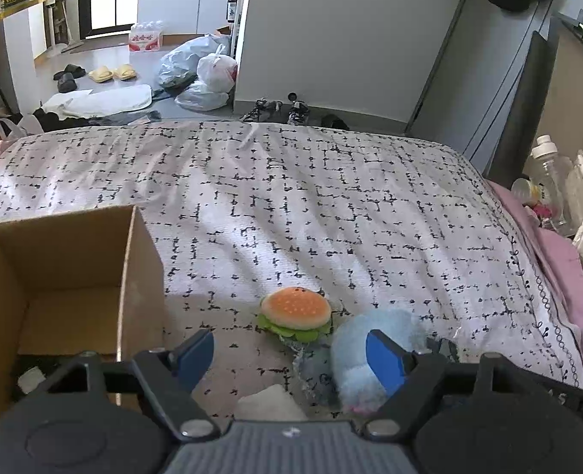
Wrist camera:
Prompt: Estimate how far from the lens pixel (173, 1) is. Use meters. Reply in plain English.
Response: Maybe 1.756 m.

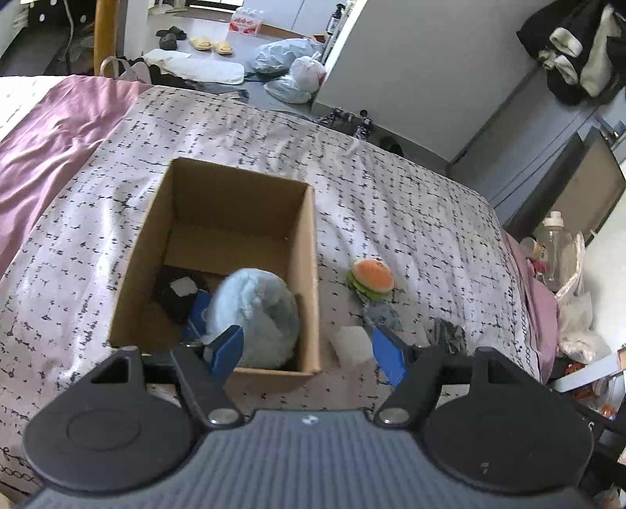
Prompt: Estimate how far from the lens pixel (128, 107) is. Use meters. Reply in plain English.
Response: Maybe 0.402 m.

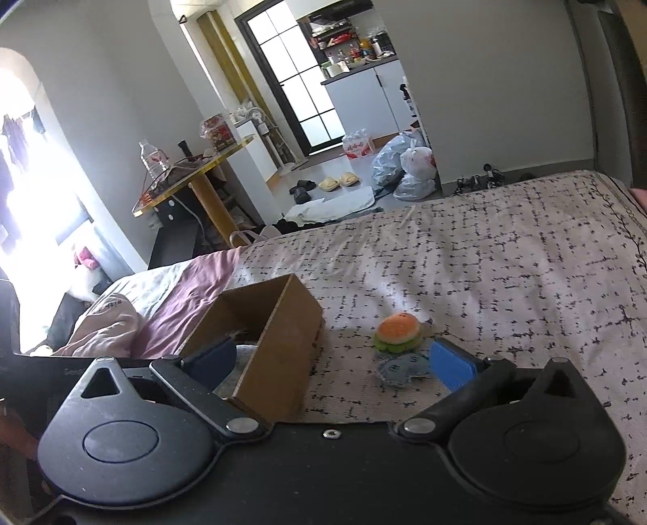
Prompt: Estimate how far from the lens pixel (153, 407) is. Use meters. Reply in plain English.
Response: Maybe 0.056 m.

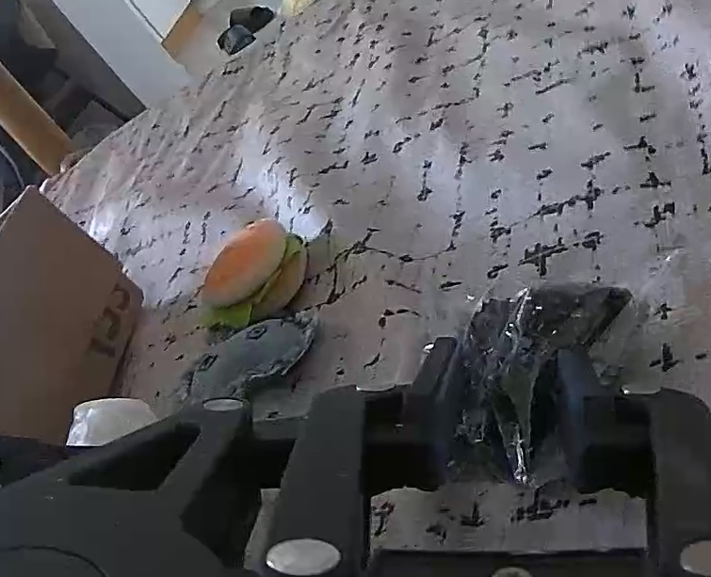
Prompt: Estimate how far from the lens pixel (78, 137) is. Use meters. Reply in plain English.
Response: Maybe 1.694 m.

